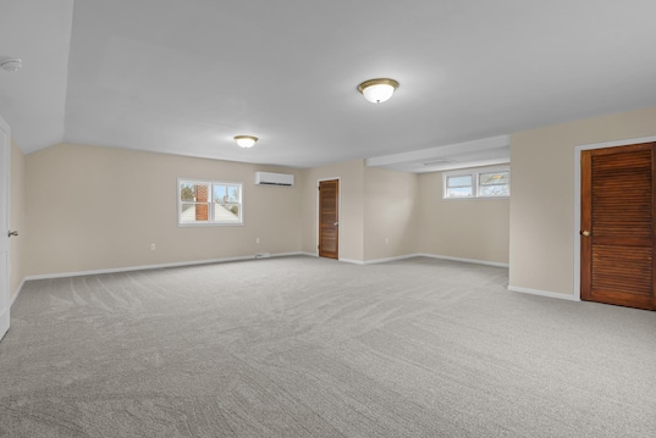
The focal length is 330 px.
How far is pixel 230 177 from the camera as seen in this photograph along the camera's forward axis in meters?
7.73

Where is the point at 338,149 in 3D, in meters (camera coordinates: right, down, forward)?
(0.20, -1.34, 6.35)

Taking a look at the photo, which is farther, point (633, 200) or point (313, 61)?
point (633, 200)

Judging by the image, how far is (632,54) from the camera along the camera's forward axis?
266 centimetres

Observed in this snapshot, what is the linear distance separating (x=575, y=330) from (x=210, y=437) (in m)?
3.54

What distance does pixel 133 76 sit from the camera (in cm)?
292

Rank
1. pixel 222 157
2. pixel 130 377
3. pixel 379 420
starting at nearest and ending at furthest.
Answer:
pixel 379 420
pixel 130 377
pixel 222 157

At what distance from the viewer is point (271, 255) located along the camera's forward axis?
27.9 ft

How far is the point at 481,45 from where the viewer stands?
248 cm

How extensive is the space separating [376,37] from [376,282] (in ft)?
13.2

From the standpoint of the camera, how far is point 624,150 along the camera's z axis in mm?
4210

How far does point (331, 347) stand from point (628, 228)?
4.01m

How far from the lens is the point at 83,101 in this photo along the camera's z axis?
140 inches

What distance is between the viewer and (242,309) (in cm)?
394

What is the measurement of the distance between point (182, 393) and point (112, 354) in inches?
38.7

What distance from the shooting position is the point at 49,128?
13.9 ft

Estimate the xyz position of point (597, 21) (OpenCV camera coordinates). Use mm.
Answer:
(1741, -1282, 2201)

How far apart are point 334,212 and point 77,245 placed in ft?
17.3

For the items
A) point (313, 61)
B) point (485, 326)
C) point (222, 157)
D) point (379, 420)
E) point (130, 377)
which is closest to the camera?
point (379, 420)

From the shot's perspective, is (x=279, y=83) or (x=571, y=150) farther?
(x=571, y=150)

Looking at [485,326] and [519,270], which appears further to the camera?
[519,270]

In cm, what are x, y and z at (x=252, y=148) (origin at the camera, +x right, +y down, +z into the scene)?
(-145, -135, 620)

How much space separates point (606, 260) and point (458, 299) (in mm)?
1876
